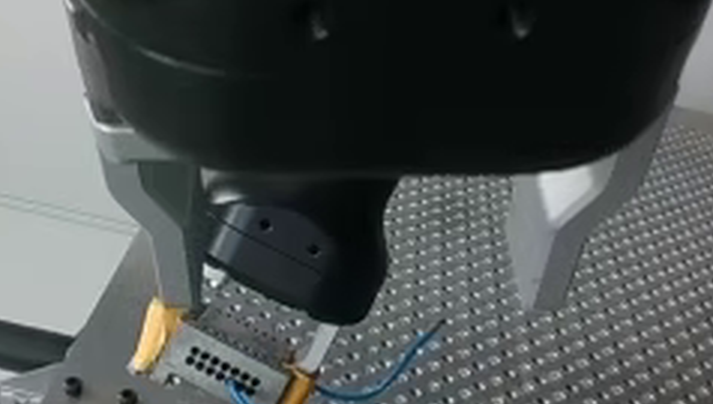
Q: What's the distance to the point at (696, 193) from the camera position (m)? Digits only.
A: 0.888
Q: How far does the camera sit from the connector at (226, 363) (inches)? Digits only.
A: 12.5
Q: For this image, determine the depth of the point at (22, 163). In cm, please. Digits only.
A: 174.7
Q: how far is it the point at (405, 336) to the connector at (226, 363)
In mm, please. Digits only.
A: 287
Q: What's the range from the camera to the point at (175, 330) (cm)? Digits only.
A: 31.5
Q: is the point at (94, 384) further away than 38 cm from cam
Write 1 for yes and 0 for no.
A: 1
